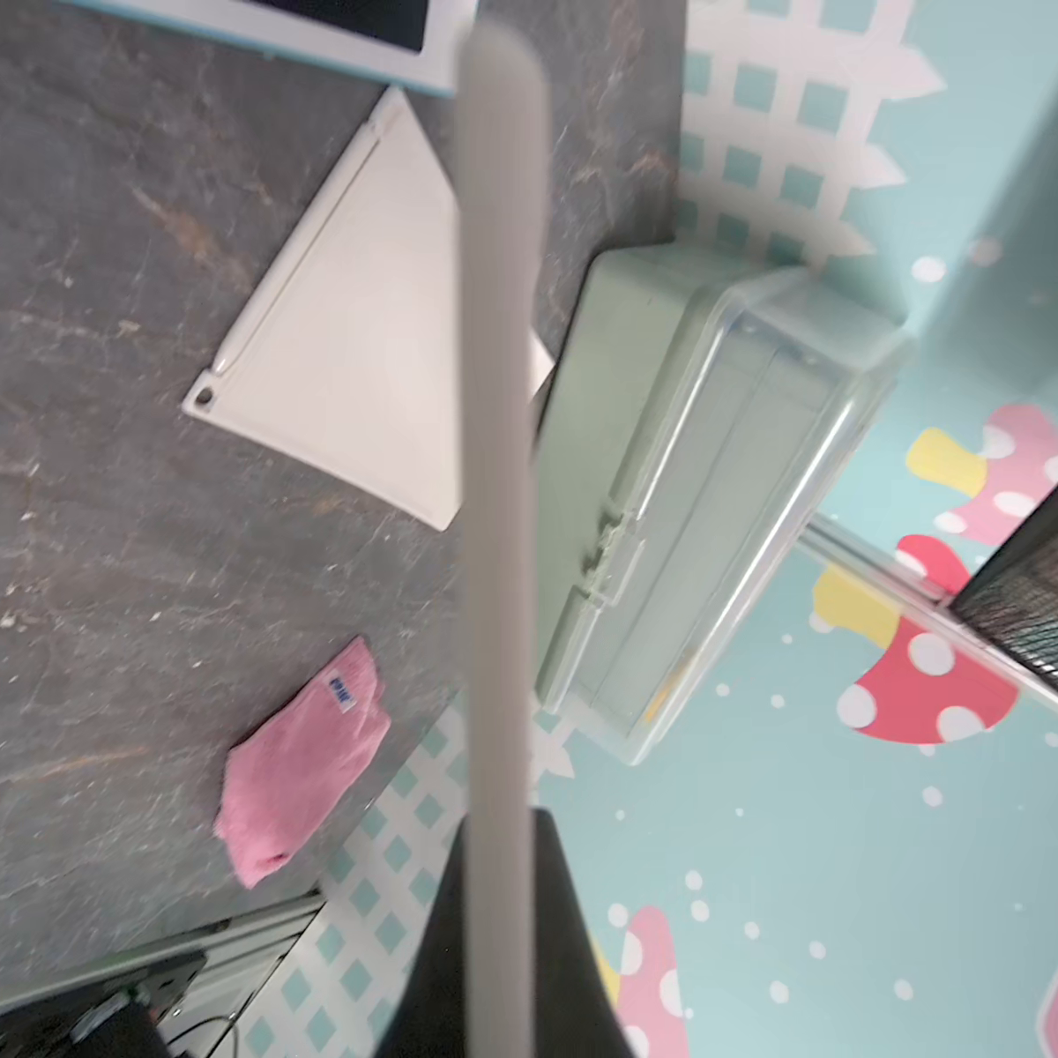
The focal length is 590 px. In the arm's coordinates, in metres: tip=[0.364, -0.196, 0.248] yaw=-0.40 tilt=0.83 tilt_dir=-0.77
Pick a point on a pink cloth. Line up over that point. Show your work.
Pink cloth: at (300, 759)
Going straight down, the gripper lands at: (43, 349)
Error right in the picture ≈ 0.022 m
Error up in the picture ≈ -0.314 m
Picture right, in the arm's axes = (cos(yaw), sin(yaw)) = (cos(-0.40), sin(-0.40)) = (0.921, -0.389)
Picture up, in the arm's axes = (-sin(yaw), cos(yaw)) = (0.389, 0.921)
Move = error right × picture right + error up × picture up = 0.022 × (0.921, -0.389) + (-0.314) × (0.389, 0.921) = (-0.102, -0.298) m
New position = tip + move = (0.364, -0.196) + (-0.102, -0.298) = (0.262, -0.494) m
Length of the move = √((-0.102)² + (-0.298)²) = 0.315 m
Lined up to begin with (within 0.02 m)? 0.315 ≥ 0.02, so no
